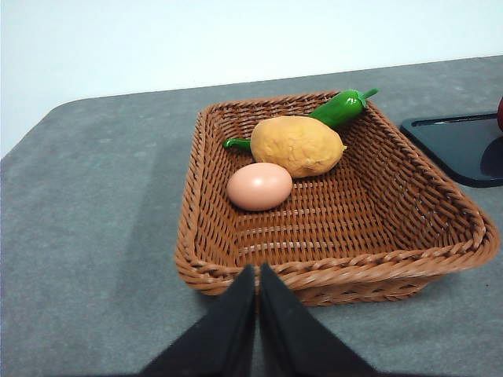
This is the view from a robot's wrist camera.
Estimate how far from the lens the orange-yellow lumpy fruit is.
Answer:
0.336 m or so.
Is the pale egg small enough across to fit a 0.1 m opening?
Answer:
Yes
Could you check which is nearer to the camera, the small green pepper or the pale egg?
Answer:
The pale egg is nearer.
